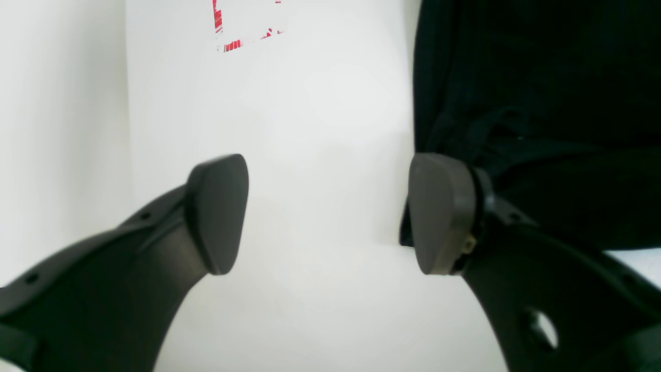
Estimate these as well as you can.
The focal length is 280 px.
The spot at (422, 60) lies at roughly 203 mm from the camera.
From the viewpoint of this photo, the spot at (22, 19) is 386 mm away.
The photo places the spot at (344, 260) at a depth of 223 mm.
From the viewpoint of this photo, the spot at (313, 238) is 234 mm away.
